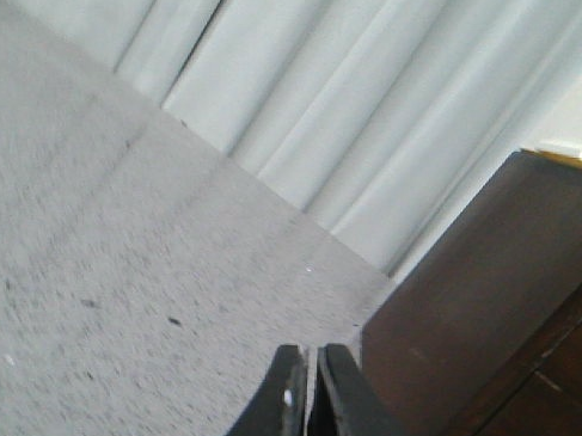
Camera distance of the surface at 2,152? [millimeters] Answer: 403 mm
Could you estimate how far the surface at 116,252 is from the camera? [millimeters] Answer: 379 mm
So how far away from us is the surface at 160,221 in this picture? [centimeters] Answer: 46.6 cm
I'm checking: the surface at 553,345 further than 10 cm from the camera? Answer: yes
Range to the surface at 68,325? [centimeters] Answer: 28.9 cm
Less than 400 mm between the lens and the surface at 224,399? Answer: yes
